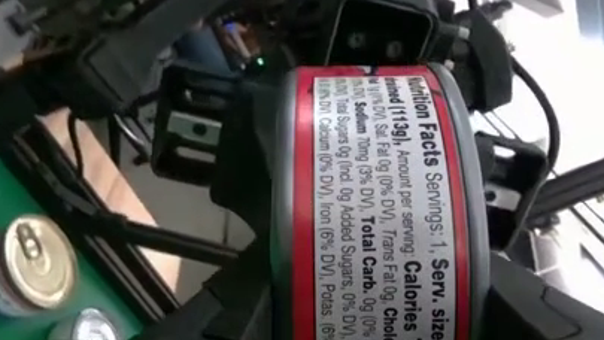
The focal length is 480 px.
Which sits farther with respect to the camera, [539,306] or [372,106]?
[372,106]

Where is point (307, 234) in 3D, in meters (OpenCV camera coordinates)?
(0.001, 0.010, 0.075)

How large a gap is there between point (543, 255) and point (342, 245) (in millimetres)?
4394

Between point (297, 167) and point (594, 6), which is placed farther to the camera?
point (594, 6)

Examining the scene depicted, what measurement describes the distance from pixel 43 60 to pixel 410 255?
477 millimetres

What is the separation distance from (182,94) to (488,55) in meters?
0.18

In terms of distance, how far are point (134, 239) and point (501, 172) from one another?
43.5 centimetres

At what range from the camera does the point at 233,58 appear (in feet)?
7.09

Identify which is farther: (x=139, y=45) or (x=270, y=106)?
(x=139, y=45)

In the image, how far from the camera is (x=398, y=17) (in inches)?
8.55

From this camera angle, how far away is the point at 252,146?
0.672 ft

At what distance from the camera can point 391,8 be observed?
0.704 ft

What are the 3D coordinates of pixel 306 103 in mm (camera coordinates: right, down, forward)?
(1, -12, 88)

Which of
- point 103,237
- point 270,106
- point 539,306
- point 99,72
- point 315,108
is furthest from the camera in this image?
point 103,237

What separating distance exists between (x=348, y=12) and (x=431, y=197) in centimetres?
15.9

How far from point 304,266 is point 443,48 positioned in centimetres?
24.1

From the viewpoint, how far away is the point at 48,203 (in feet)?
1.69

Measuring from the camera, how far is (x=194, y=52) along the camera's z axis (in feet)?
6.64

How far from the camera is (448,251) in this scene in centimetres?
7.5

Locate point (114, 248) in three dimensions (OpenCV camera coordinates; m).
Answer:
(-0.229, 0.095, 0.593)

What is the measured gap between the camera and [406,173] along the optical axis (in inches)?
3.11

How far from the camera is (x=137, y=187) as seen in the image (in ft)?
8.35

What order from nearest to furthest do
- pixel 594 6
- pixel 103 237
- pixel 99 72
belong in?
pixel 99 72
pixel 103 237
pixel 594 6
